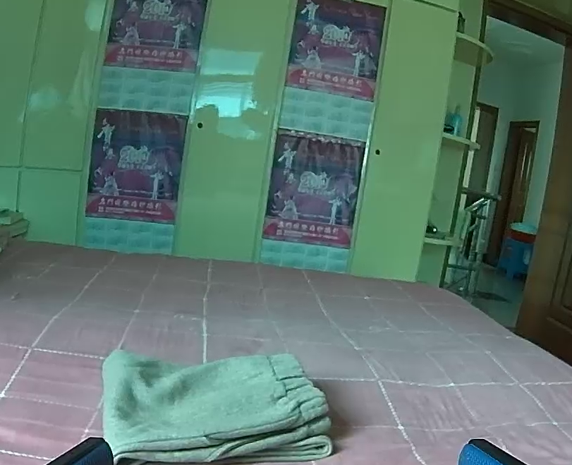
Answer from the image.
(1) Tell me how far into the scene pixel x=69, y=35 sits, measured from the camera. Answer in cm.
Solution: 188.5
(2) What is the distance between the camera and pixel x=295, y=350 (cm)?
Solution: 107.9
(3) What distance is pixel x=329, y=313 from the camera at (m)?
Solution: 1.354
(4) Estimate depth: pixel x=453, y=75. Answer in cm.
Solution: 255.9
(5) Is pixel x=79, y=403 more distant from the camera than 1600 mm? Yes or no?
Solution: no
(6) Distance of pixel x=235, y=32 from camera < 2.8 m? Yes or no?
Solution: yes
